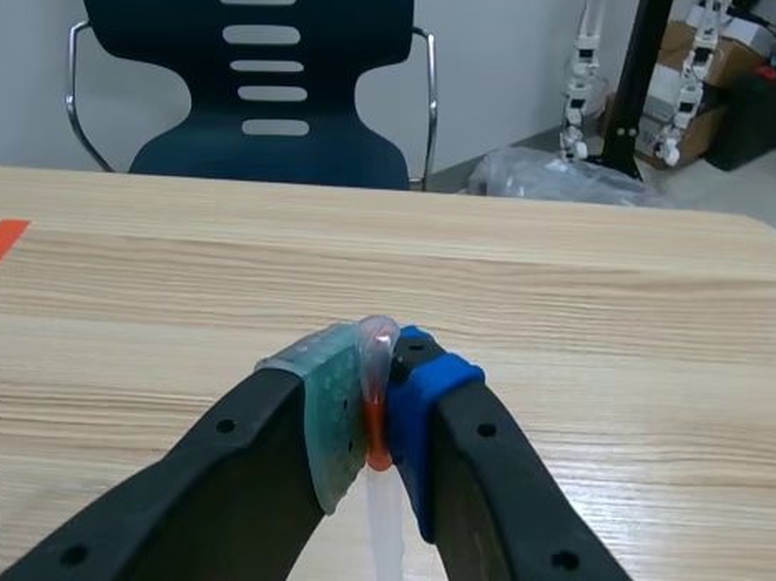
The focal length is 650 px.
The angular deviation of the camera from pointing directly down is 47°.
